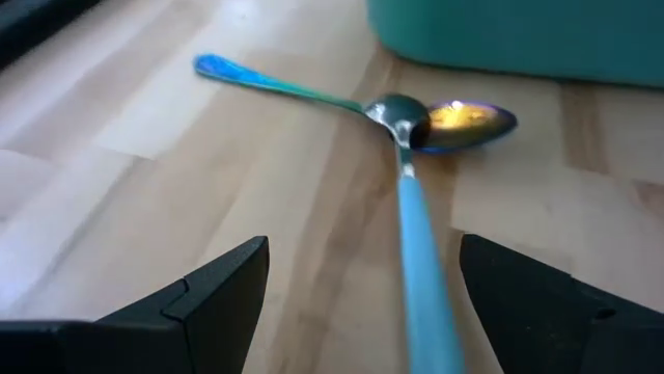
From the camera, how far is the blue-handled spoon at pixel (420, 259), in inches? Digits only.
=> 4.4
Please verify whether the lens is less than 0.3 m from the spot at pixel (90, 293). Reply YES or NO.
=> YES
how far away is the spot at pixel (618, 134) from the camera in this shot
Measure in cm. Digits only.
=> 15.6
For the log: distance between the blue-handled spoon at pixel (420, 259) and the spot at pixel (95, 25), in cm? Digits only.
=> 27.6
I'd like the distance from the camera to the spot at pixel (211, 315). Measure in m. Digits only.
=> 0.068
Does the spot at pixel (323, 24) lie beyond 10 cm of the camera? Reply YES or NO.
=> YES
